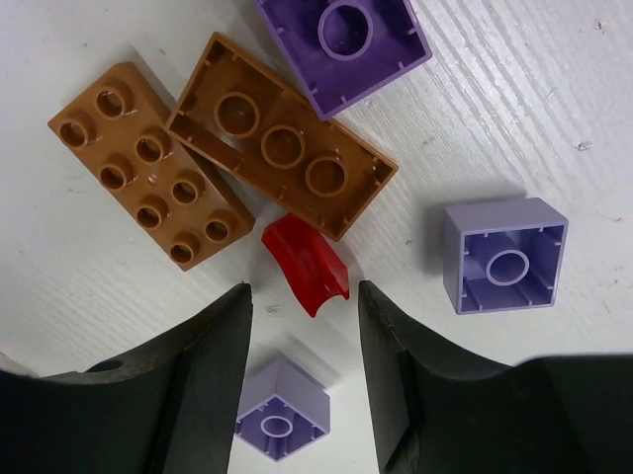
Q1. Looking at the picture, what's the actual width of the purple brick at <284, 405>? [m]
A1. 0.039 meters

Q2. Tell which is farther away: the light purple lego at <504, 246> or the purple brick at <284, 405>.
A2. The purple brick

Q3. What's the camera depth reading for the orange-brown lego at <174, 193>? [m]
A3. 0.122 meters

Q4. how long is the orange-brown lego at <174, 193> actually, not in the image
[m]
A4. 0.062 meters

